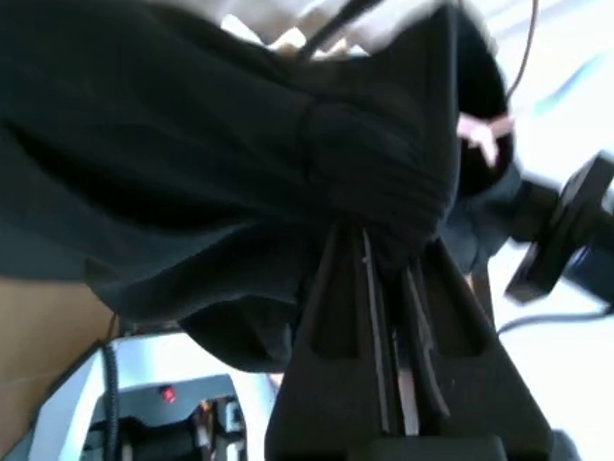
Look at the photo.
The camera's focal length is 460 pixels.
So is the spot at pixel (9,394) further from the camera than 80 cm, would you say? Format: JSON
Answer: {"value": true}
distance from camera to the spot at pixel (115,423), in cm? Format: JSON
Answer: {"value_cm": 96.2}
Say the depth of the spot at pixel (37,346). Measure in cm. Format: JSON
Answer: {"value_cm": 115.0}
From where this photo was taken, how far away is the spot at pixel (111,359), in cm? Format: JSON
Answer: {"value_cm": 99.7}
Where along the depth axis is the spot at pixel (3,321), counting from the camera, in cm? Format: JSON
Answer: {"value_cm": 112.3}
